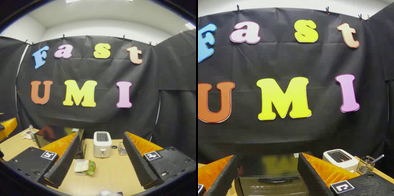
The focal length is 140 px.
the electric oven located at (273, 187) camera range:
356 mm
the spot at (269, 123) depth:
767 mm
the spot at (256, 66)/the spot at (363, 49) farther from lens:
The spot at (363, 49)
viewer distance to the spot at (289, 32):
858 mm
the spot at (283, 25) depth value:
850 mm
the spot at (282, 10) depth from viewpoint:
855 mm
